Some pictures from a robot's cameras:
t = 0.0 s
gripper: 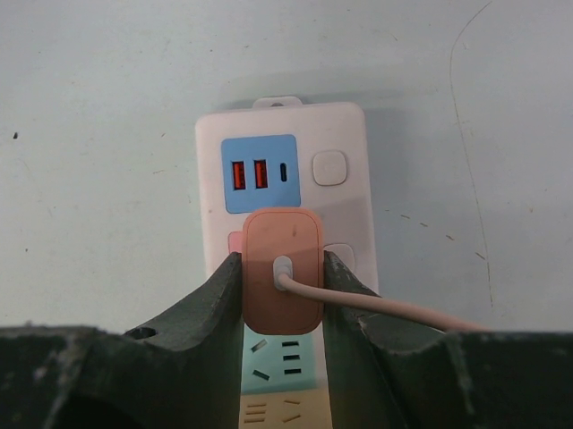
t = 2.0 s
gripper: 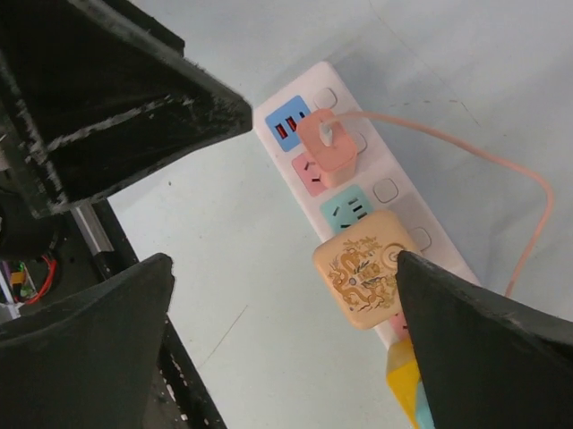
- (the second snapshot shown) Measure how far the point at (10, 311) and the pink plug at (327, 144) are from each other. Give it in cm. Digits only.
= 38.3
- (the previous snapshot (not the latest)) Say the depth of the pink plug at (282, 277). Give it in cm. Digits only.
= 12.1
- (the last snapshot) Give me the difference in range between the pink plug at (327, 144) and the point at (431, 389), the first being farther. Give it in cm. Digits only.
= 13.4
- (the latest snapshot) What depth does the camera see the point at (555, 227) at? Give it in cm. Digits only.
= 27.6
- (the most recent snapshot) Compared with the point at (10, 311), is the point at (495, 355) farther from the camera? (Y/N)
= N
